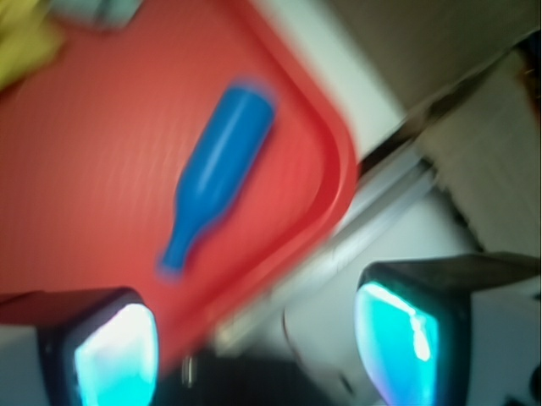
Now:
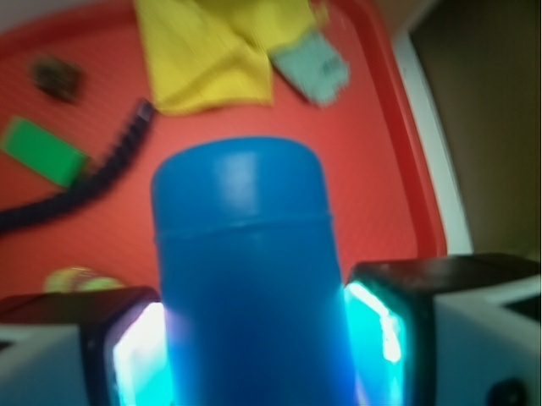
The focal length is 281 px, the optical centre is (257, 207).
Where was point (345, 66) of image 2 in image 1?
out of view
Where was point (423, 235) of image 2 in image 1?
[319, 120]
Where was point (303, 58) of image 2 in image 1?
out of view
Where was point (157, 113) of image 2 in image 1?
out of view
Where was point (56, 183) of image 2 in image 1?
out of view
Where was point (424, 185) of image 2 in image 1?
[292, 57]
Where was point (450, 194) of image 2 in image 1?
[343, 59]
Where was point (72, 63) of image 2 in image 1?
out of view
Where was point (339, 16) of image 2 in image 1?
out of view
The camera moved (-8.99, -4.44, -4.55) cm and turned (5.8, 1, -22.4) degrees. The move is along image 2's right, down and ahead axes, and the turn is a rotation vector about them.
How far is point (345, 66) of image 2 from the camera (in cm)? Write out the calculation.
In image 1: out of view, so can't triangulate
Depth by eye ≈ 24.0 cm
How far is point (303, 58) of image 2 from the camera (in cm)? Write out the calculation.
In image 1: out of view, so can't triangulate
Depth by eye ≈ 23.3 cm
